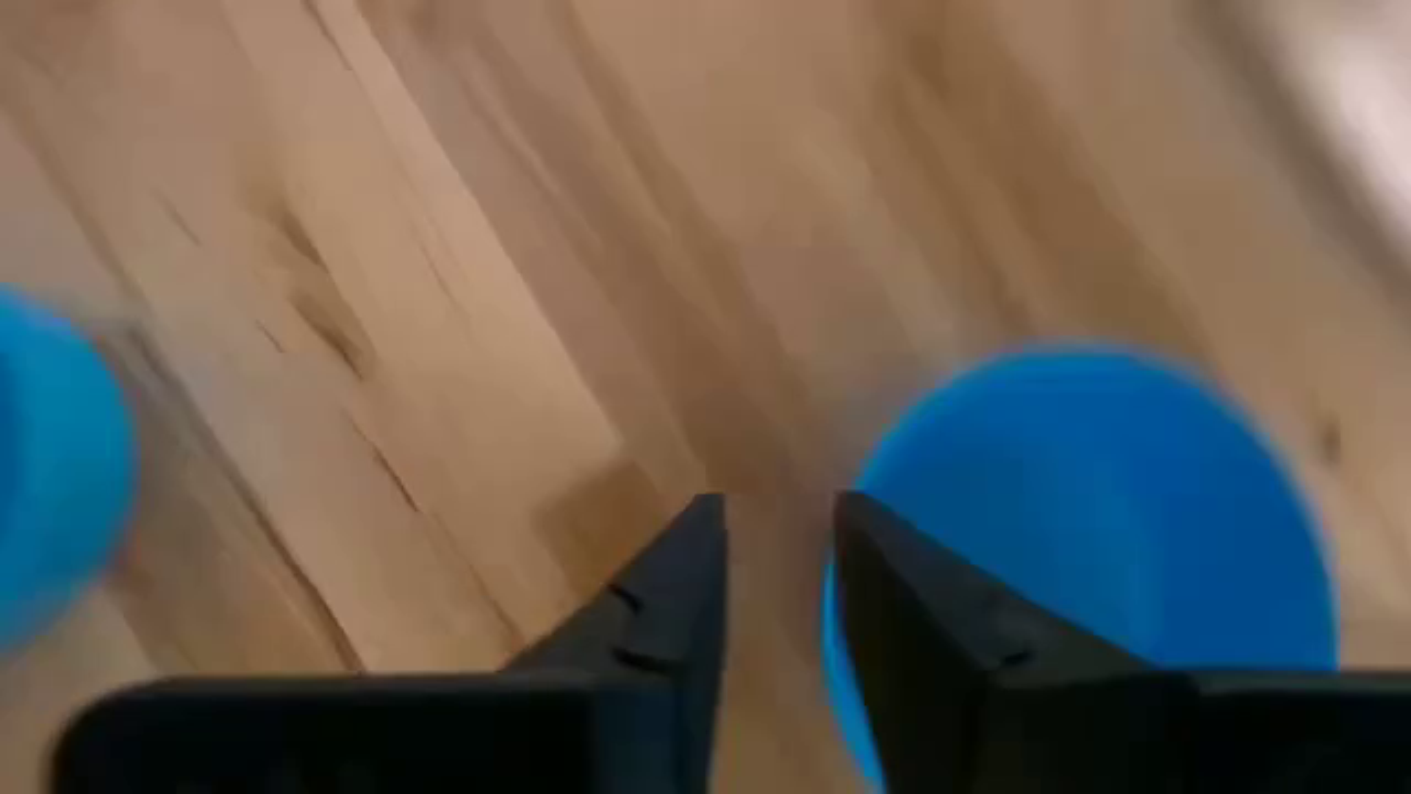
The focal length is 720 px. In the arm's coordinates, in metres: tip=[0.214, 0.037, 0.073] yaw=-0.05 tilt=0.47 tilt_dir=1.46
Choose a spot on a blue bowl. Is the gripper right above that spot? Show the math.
Blue bowl: at (1074, 464)
Spot straight below the gripper: (746, 500)
Gap right in the picture ~ 0.083 m
Gap up in the picture ~ 0.010 m
Picture right, in the arm's axes = (cos(yaw), sin(yaw)) = (cos(-0.05), sin(-0.05)) = (0.999, -0.050)
Picture up, in the arm's axes = (-sin(yaw), cos(yaw)) = (0.050, 0.999)
Move = gap right * picture right + gap up * picture up = 0.083 * (0.999, -0.050) + 0.010 * (0.050, 0.999) = (0.083, 0.006) m
Target = tip + move = (0.214, 0.037) + (0.083, 0.006) = (0.297, 0.043) m
Length of the move = sqrt(0.083**2 + 0.006**2) = 0.083 m
Lined up (within 0.02 m)? 0.083 >= 0.02, so no
